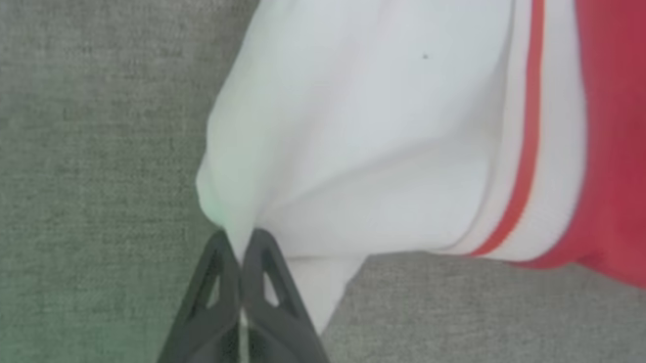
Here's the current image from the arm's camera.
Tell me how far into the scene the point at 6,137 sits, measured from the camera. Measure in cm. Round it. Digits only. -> 12
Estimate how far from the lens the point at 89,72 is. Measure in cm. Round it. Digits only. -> 12
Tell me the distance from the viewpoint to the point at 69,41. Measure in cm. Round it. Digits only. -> 12
